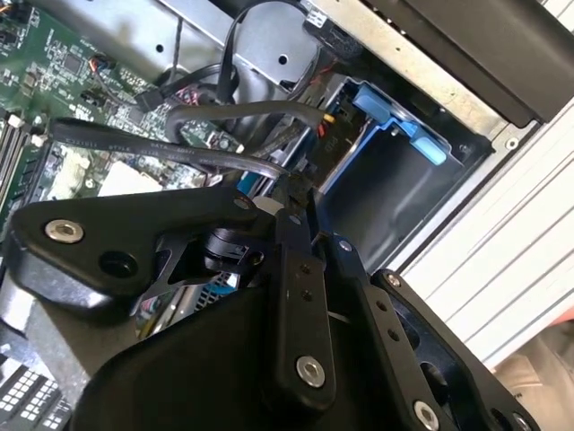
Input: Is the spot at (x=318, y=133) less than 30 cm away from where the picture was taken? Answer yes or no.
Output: Yes
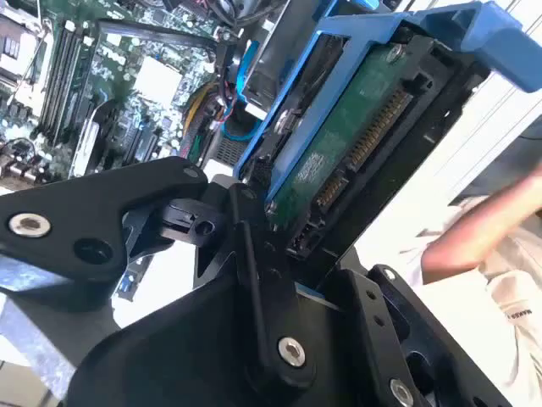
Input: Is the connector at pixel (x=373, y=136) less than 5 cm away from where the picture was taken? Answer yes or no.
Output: No
